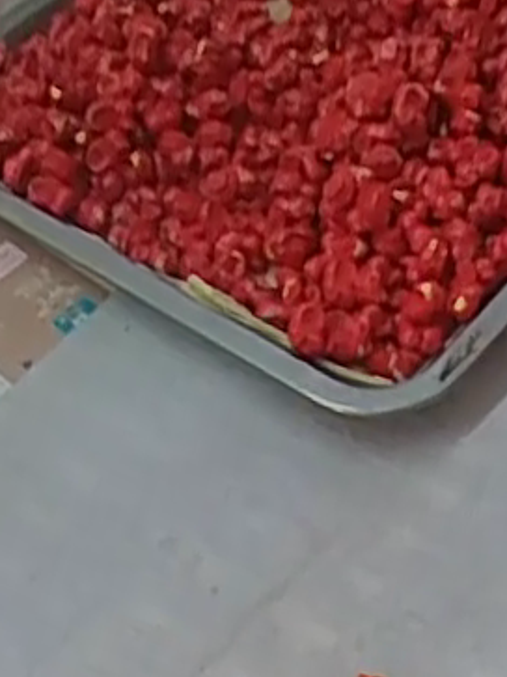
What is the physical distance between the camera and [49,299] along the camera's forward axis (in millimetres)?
495

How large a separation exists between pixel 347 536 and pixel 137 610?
76mm

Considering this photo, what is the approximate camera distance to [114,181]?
1.680 feet

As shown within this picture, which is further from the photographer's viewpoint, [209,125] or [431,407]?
[209,125]

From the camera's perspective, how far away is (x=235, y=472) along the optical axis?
0.415 m

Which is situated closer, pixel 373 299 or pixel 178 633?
pixel 178 633

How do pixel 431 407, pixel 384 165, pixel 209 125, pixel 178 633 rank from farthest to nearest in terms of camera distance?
pixel 209 125 → pixel 384 165 → pixel 431 407 → pixel 178 633

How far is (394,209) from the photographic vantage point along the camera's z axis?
1.490ft

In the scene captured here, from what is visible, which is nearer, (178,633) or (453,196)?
(178,633)

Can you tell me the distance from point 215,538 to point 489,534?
3.70 inches

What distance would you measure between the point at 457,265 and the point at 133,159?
15.4cm

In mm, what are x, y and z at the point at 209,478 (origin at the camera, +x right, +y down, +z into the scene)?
(-16, 50, 415)

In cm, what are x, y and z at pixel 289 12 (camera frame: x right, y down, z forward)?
(1.8, -15.2, 57.8)

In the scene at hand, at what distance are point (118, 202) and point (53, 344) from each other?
72 mm

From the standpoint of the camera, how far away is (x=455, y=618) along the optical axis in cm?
36.5

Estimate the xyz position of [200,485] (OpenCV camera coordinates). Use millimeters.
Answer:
(-19, 53, 413)

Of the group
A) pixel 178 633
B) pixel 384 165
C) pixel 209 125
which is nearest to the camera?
pixel 178 633

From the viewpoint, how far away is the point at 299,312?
44.2 centimetres

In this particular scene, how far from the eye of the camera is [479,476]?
1.316 feet

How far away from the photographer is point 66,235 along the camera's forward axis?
0.480 metres

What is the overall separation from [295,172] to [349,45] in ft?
0.361

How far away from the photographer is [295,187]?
1.564ft
